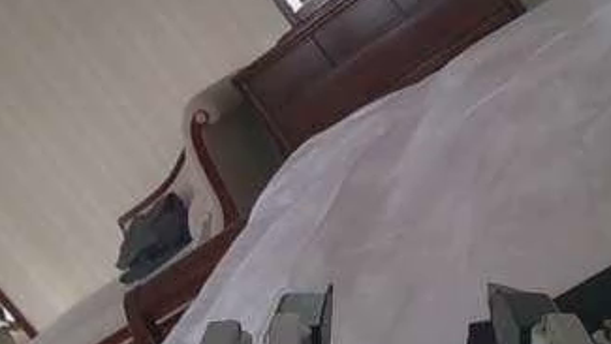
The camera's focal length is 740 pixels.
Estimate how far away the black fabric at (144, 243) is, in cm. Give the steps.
Actual size ≈ 41.4 cm
Edges: (117, 265), (187, 211)
Apparent size = √((187 - 117)² + (265 - 211)²) = 88 px
Depth = focal length · actual size / apparent size = 740 · 41.4 / 88 = 348.1 cm
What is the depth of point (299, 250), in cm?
82.3
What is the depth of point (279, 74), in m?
3.057
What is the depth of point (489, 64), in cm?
108.6
